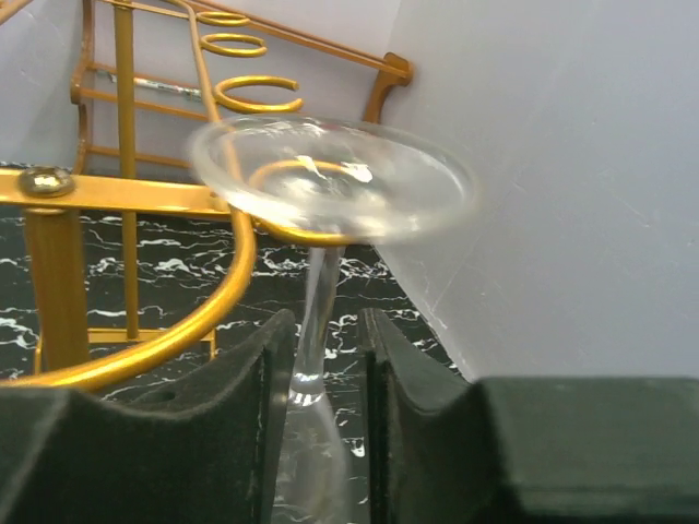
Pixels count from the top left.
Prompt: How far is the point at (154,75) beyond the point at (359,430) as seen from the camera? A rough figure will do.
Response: 22 centimetres

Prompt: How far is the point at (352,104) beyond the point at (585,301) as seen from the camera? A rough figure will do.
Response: 37 centimetres

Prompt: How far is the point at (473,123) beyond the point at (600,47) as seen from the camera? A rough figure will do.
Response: 16 centimetres

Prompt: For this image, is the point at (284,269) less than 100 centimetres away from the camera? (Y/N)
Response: Y

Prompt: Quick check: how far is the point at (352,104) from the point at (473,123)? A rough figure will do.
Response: 30 centimetres

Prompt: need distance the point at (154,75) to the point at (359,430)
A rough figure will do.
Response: 62 centimetres

